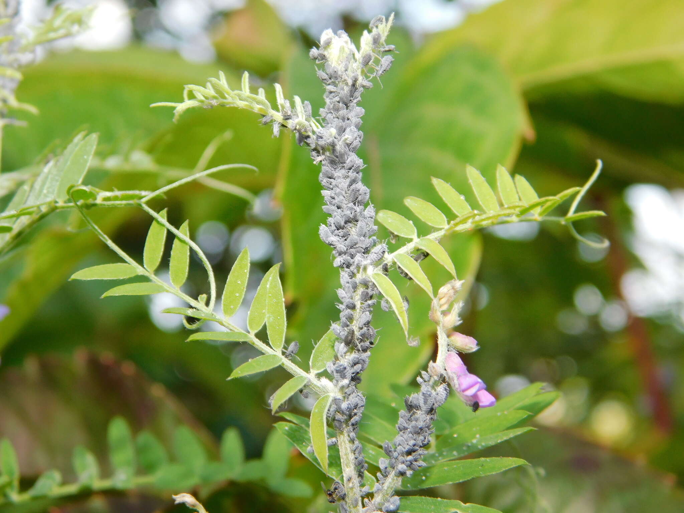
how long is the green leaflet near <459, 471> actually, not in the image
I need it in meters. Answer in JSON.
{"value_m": 0.022}
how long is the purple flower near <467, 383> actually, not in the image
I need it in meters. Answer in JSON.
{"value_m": 0.011}
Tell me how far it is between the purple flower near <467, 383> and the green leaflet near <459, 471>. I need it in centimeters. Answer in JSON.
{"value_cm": 2.0}
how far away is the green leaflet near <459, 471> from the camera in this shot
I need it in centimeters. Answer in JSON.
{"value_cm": 15.4}
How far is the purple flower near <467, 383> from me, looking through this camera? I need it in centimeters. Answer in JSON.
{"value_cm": 14.3}
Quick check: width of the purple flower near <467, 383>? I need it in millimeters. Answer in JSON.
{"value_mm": 4}
